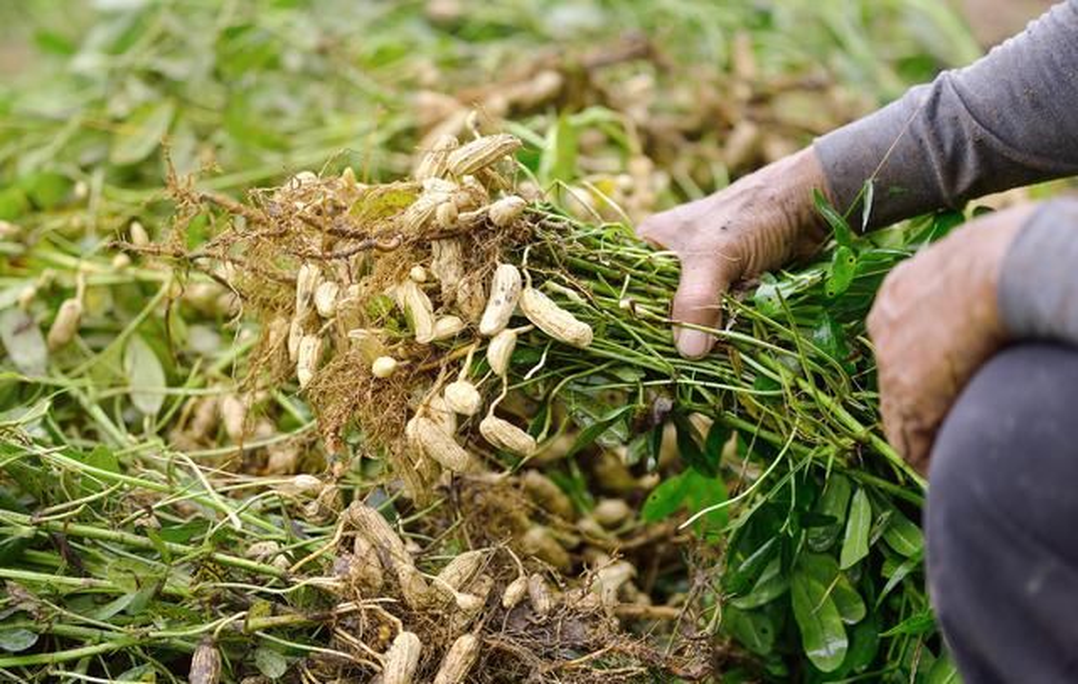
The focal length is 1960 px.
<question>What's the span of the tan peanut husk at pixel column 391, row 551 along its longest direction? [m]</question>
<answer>0.051 metres</answer>
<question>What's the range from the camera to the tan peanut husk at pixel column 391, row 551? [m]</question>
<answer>0.823 metres</answer>
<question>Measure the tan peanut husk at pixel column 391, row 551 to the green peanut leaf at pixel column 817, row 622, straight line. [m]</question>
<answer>0.187 metres</answer>
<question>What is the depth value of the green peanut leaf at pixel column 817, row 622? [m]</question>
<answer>0.845 metres</answer>
